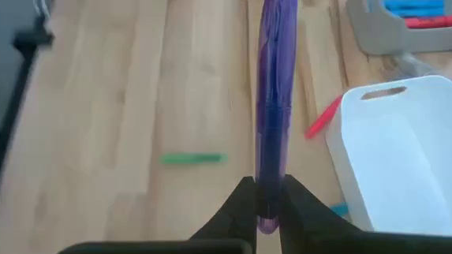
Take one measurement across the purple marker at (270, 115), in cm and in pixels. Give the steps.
Real size ≈ 1.1 cm
Edges: (257, 115), (289, 117)
Size in the image = √((289 - 257)² + (117 - 115)²) = 32 px
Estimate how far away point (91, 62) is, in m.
0.395
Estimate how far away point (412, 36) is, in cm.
35.2
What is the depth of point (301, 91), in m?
0.379
